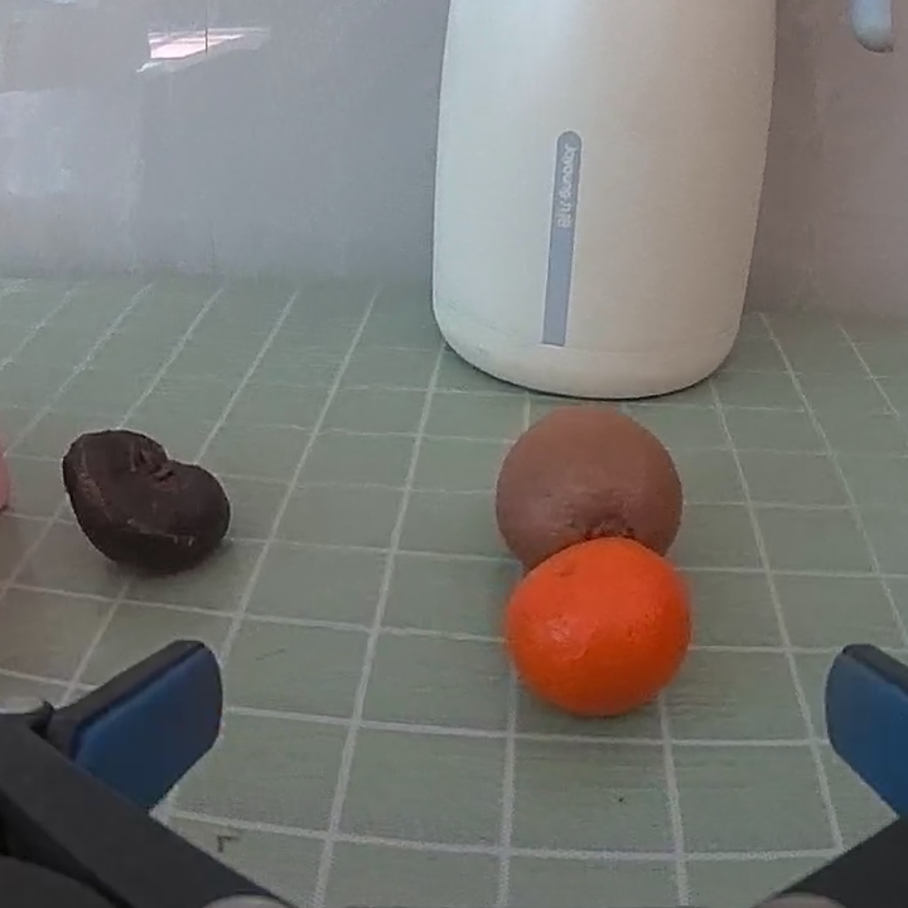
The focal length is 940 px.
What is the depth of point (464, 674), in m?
0.225
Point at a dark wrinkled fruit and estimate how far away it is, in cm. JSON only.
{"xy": [146, 517], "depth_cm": 23.4}
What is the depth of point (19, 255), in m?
0.460
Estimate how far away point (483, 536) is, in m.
0.275
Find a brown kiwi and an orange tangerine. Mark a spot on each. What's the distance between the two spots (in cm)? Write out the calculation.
Brown kiwi: at (590, 502), depth ≈ 22.9 cm
Orange tangerine: at (597, 628), depth ≈ 19.6 cm
Offset across the image ≈ 2.4 cm
Depth offset = 22.9 - 19.6 = 3.3 cm
Distance = sqrt(offset across the image^2 + depth offset^2) = sqrt(2.4^2 + 3.3^2) = 4.1 cm
